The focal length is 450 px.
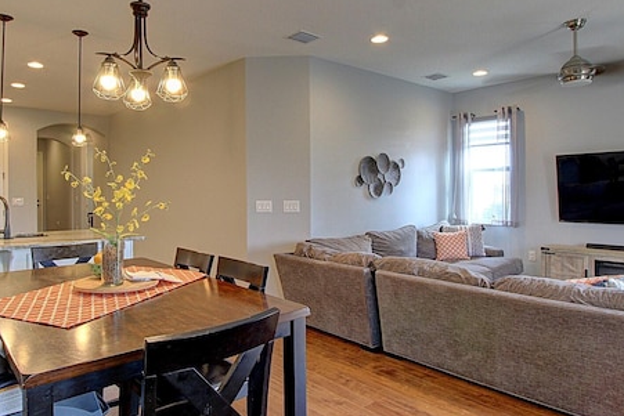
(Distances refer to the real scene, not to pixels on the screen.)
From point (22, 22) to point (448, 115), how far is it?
5.46 m

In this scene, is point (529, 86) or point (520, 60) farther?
point (529, 86)

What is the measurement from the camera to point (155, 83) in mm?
5586

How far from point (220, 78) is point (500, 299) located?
12.0 ft

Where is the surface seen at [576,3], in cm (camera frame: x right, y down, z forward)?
(197, -155, 355)

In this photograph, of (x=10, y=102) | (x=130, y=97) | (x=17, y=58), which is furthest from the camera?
(x=10, y=102)

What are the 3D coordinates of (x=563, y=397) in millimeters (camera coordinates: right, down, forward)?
(1429, 1082, 2769)

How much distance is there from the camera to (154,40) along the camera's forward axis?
3999 mm

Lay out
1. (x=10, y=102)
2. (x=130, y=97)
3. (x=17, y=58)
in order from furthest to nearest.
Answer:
(x=10, y=102), (x=17, y=58), (x=130, y=97)

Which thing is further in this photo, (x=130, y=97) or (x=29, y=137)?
(x=29, y=137)

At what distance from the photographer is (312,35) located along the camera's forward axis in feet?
13.2

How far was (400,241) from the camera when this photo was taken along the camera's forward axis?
540cm

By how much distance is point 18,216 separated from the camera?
6786 millimetres

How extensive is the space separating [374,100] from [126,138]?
4.09 metres

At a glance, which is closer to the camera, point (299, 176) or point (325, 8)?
point (325, 8)

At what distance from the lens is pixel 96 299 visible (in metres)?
2.00

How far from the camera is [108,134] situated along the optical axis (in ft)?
25.1

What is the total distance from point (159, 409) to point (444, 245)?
4.58m

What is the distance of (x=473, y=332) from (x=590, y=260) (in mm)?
2973

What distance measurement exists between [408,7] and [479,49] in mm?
1482

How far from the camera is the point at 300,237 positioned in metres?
4.80

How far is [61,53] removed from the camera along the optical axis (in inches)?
167

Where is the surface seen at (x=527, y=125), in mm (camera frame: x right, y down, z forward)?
(2734, -1073, 6023)
